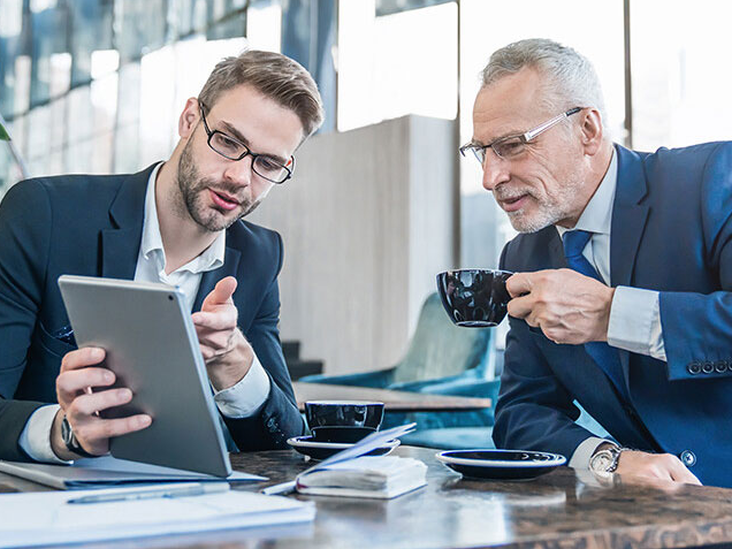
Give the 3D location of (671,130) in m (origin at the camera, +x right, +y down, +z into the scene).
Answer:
(1.51, -0.71, 4.55)

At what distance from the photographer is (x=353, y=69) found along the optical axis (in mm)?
7002

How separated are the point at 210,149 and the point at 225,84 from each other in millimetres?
141

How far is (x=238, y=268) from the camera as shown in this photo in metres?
1.84

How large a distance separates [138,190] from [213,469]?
0.87m

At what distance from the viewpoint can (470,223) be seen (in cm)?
586

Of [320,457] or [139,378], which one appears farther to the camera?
[320,457]

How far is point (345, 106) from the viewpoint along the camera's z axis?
7067mm

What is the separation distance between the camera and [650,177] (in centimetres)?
165

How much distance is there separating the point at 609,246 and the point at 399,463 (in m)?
0.78

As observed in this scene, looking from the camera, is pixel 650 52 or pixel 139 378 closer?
pixel 139 378

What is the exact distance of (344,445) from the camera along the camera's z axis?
1.22m

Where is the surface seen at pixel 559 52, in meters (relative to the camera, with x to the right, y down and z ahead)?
(0.37, -0.42, 1.75)

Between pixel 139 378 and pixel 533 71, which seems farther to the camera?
pixel 533 71

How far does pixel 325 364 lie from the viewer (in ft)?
21.1

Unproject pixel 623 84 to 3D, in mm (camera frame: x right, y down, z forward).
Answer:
(1352, -998, 4835)

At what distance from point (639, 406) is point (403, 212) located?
14.2 feet

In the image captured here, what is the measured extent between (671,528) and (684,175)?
93cm

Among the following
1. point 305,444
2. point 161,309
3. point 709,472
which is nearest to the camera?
point 161,309

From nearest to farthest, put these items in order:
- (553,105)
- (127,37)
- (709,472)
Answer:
(709,472), (553,105), (127,37)

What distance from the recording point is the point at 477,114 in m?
1.76

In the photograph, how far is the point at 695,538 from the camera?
80 centimetres

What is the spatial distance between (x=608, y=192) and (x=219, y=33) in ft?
24.3
